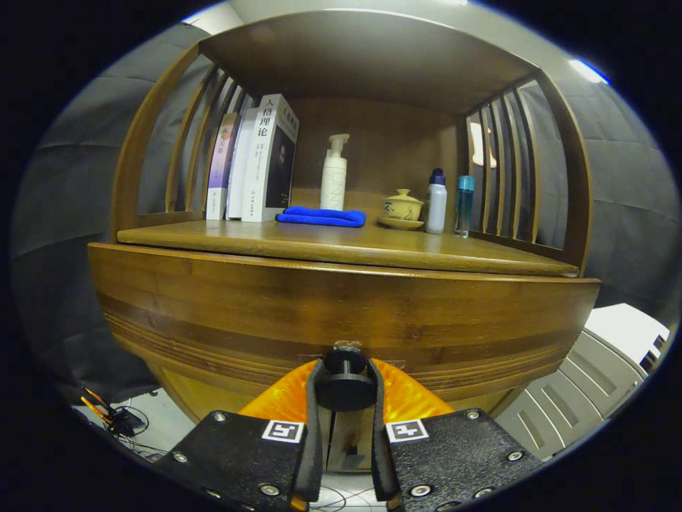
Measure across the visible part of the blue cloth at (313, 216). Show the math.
Actual span ≈ 13.9 cm
Edges: (278, 214), (365, 219)
Span in the image = √((365 - 278)² + (219 - 214)²) = 87 px
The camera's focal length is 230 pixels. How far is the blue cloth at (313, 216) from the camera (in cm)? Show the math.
Distance from the camera = focal length × actual span / span in the image = 230 × 13.9 / 87 = 36.7 cm
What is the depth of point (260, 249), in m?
0.153
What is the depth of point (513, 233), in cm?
29.9
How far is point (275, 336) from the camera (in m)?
0.152
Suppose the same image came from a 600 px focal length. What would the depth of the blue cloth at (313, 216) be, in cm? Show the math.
Distance from the camera = focal length × actual span / span in the image = 600 × 13.9 / 87 = 95.9 cm
